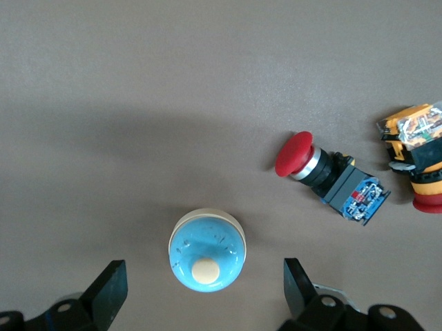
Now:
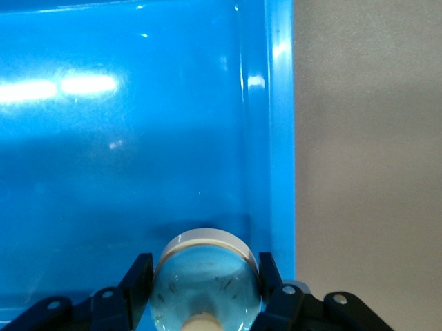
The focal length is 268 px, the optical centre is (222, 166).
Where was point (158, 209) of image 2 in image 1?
out of view
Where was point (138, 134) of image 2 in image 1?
out of view
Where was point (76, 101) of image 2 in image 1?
out of view
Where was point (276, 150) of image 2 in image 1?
out of view
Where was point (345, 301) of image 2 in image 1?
on the gripper
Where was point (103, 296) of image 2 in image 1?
on the gripper
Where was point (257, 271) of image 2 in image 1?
on the gripper
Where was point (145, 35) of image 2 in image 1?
out of view
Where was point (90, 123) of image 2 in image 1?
out of view
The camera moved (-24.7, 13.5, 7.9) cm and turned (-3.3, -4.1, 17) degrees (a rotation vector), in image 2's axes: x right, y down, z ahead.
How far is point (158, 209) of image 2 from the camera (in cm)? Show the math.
In image 1: out of view, so can't triangulate
Depth by eye: about 18.3 cm
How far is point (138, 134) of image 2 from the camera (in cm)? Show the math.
In image 1: out of view, so can't triangulate
Depth by eye: about 17.1 cm
